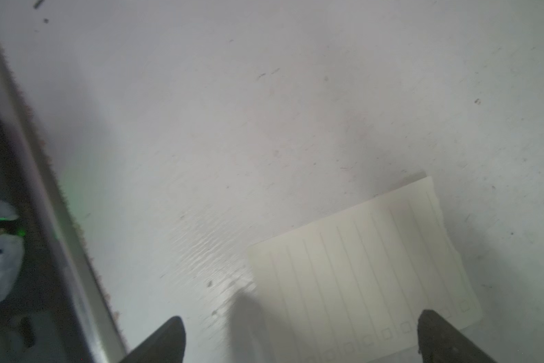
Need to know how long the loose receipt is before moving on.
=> About 10.1 centimeters
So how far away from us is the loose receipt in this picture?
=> About 12.4 centimeters
